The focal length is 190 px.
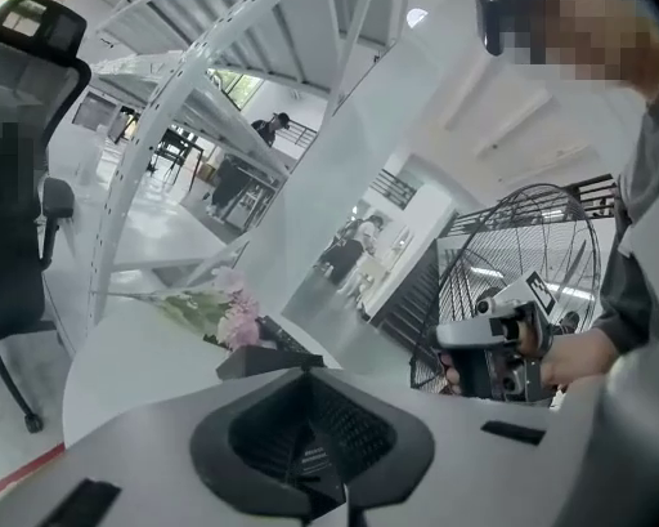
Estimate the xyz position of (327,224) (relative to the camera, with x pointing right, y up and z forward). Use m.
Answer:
(-0.005, 0.127, 0.631)

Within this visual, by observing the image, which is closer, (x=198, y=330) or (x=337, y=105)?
(x=198, y=330)

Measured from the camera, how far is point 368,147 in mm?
597

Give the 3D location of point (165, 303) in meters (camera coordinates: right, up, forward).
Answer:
(-0.234, -0.057, 0.219)

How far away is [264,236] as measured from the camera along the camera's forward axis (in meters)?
0.634

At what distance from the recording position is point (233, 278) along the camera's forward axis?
267 mm

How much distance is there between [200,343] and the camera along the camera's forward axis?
0.239 metres

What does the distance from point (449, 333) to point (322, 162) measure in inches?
23.73

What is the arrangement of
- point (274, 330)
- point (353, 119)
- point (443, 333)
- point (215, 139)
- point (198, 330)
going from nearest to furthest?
point (443, 333) → point (198, 330) → point (274, 330) → point (353, 119) → point (215, 139)

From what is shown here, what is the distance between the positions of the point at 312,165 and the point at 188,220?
62.3 centimetres

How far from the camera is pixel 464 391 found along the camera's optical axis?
17.1 cm

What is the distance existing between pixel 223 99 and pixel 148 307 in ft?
1.366

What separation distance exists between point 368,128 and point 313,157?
0.216m

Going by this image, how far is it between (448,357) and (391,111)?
0.747 m

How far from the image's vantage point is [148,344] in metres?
0.179

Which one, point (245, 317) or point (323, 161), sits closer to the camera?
point (245, 317)

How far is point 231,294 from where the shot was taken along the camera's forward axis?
0.255m

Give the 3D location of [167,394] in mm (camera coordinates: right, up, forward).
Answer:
(-177, -149, 147)

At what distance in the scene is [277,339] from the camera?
35.8 cm

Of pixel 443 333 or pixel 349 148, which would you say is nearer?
pixel 443 333

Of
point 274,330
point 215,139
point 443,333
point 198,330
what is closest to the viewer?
point 443,333

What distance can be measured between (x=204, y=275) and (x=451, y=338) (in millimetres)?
674

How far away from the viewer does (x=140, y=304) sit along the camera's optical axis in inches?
8.34
